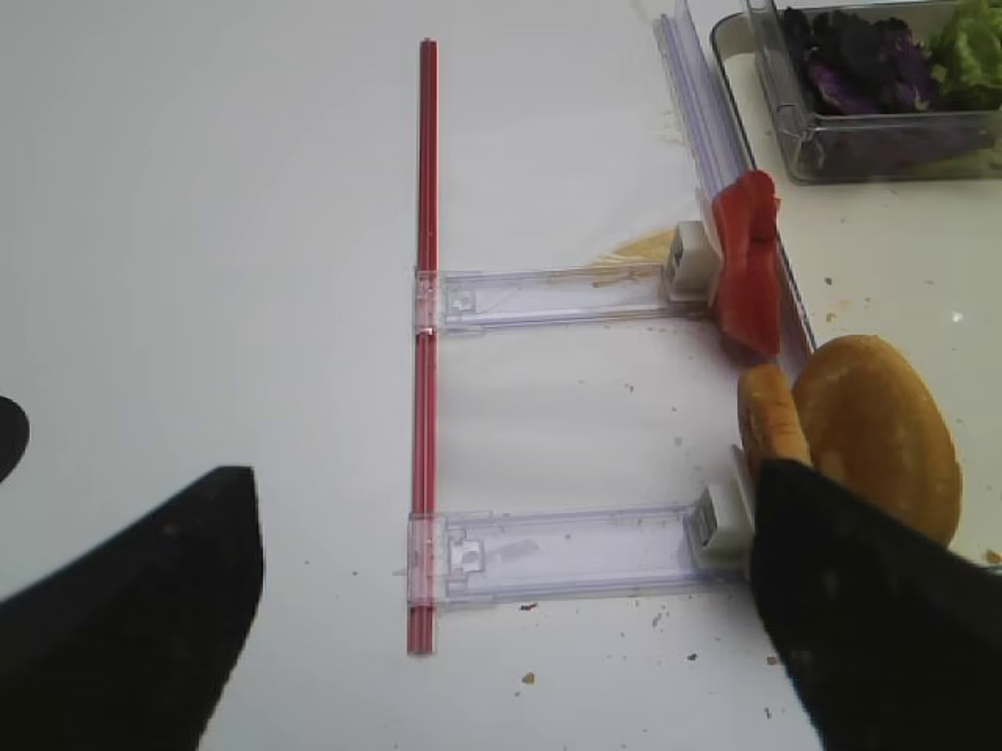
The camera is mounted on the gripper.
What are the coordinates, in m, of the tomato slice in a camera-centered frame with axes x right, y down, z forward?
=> 0.110, -0.015, 0.347
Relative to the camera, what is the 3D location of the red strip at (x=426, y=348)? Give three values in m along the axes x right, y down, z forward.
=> -0.039, 0.004, 0.392
